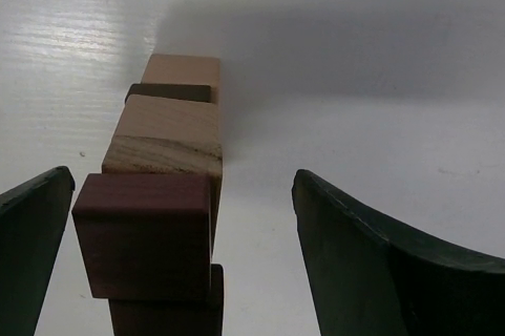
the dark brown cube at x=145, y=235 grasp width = 1.2 inches
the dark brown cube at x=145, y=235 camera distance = 3.6 inches
